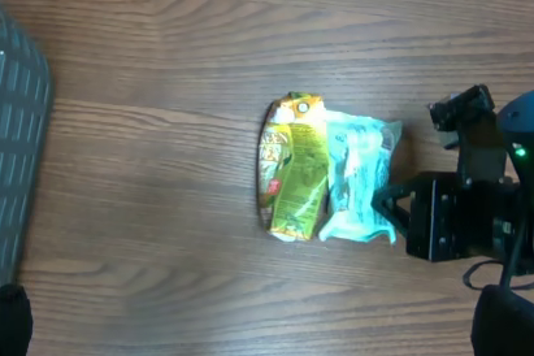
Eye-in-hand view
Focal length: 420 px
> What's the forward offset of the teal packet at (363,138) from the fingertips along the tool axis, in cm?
30.1 centimetres
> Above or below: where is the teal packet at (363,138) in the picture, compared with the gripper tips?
above
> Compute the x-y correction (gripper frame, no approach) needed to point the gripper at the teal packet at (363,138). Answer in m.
right: 0.114 metres, down: 0.087 metres
